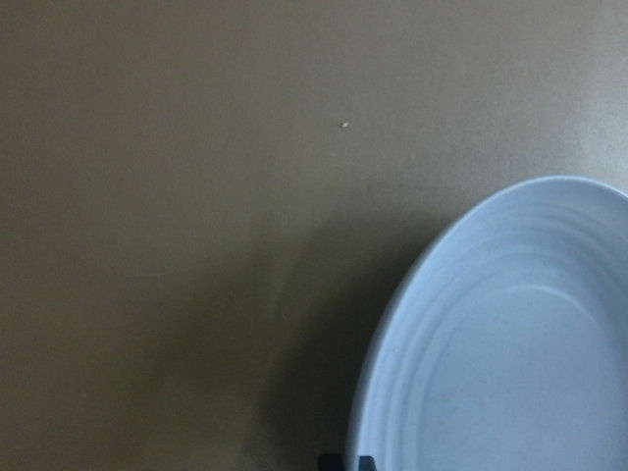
Subtracting the depth of the point at (70, 156) from that of the point at (326, 247) gives 0.033 m.
Subtracting the depth of the point at (145, 347) from that of the point at (464, 256) gives 0.028 m.
Measured point to point, the point at (452, 328) and the point at (70, 156) are 0.155 m apart.
Measured from the camera, the point at (452, 328) is 0.186 m away.
The picture puts the point at (353, 417) at a depth of 0.173 m.
The z-distance from the camera to the point at (203, 207) is 0.164 m.
